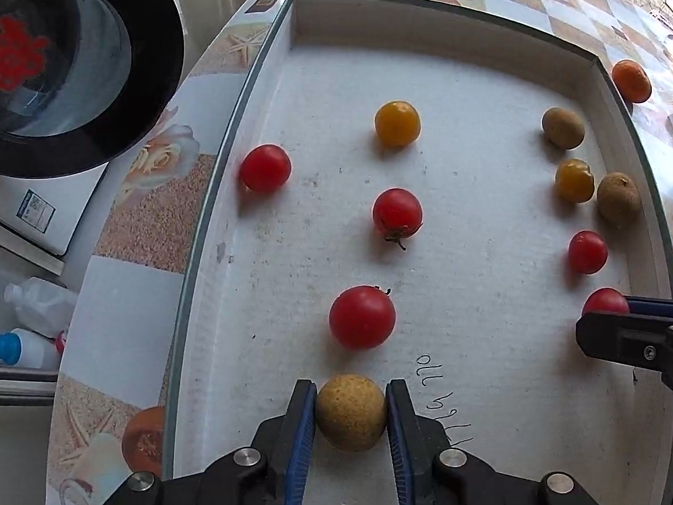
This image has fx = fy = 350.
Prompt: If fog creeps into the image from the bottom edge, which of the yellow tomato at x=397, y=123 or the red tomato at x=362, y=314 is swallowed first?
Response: The red tomato.

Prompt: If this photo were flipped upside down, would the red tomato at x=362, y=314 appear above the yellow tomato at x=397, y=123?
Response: Yes.

